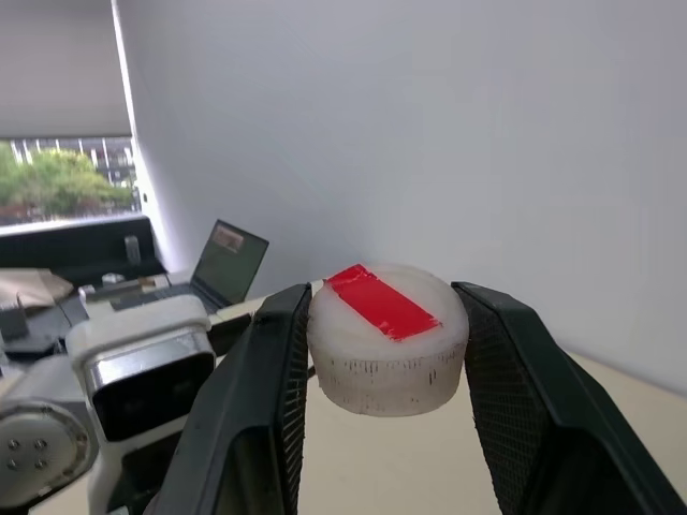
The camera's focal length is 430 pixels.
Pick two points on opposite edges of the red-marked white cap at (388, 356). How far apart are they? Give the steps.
True span ≈ 3.4 cm
Edges: (388, 265), (388, 415)
Apparent span = 415 - 265 = 150 px
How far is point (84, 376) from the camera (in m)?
0.14
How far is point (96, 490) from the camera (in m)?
0.17
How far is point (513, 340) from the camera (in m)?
0.07
